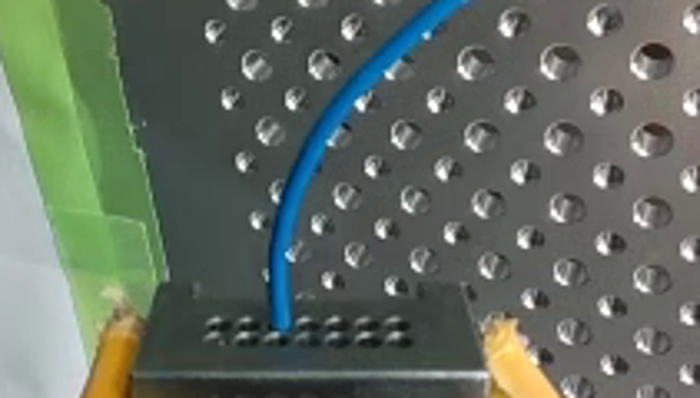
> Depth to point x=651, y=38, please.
It's about 22.9 centimeters away.
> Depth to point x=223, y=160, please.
It's about 29.0 centimeters away.
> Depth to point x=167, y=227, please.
It's about 31.3 centimeters away.
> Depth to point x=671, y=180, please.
It's about 24.5 centimeters away.
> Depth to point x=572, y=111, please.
It's about 24.4 centimeters away.
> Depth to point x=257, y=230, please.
It's about 30.1 centimeters away.
